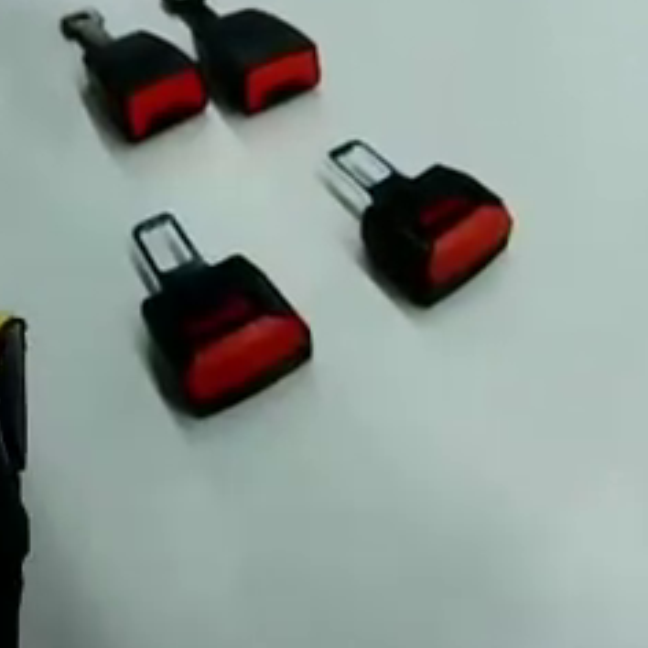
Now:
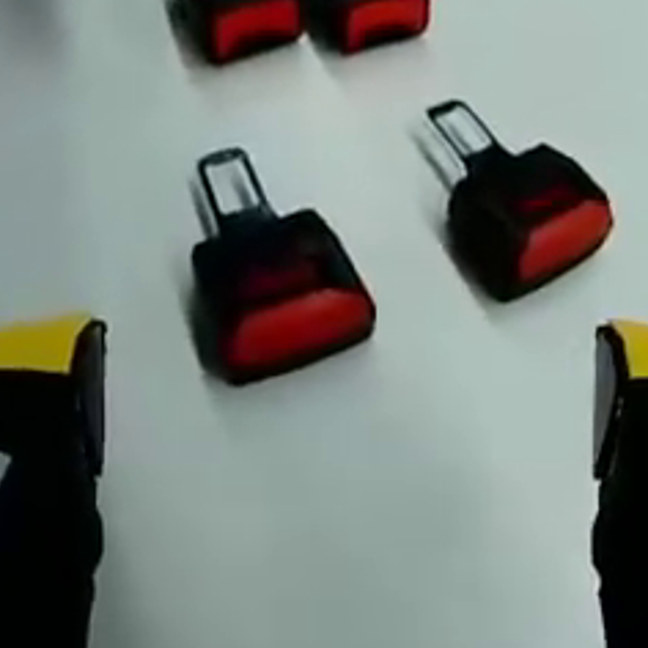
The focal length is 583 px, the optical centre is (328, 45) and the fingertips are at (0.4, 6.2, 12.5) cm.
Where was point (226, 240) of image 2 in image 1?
[169, 293]
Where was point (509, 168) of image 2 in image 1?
[409, 191]
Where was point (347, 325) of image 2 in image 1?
[287, 349]
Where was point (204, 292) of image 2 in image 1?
[157, 340]
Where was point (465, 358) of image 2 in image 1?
[398, 363]
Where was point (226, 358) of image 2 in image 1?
[186, 394]
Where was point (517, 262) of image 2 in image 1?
[428, 270]
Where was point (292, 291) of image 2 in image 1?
[233, 326]
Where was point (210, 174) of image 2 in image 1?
[144, 239]
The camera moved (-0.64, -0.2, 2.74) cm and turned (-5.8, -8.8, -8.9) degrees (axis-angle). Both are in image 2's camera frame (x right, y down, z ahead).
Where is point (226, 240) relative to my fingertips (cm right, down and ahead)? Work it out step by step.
In image 1: (169, 293)
Lens distortion: too large to triangulate
Depth by eye ≈ 18.2 cm
Right of the camera ≈ -3.4 cm
Down from the camera ≈ 6.4 cm
From the fingertips = (right, down, depth) − fingertips = (-3.4, 6.4, 18.2) − (0.4, 6.2, 12.5) = (-3.8, 0.2, 5.7) cm
Between the fingers? no
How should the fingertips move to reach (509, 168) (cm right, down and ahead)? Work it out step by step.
In image 1: (409, 191)
Lens distortion: too large to triangulate
Depth by eye ≈ 20.3 cm
Right of the camera ≈ 6.6 cm
Down from the camera ≈ 4.5 cm
From the fingertips = (right, down, depth) − fingertips = (6.6, 4.5, 20.3) − (0.4, 6.2, 12.5) = (6.2, -1.7, 7.8) cm
Between the fingers? no
